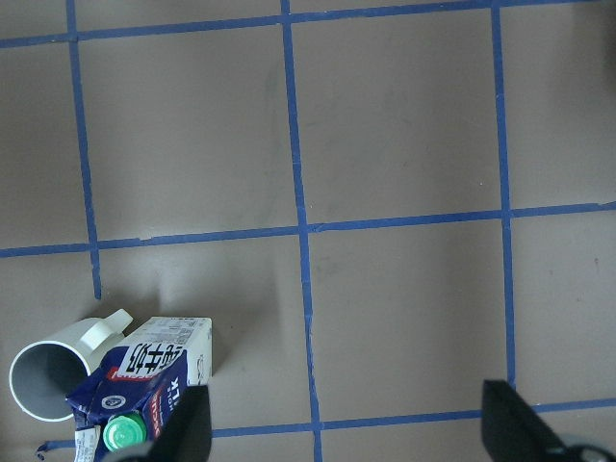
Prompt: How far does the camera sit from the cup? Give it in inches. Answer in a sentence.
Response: The camera is 19.3 inches from the cup.

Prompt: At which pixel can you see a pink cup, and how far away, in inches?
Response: I can't see the pink cup here.

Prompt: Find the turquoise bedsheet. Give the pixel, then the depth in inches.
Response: This image doesn't seem to have a turquoise bedsheet in it.

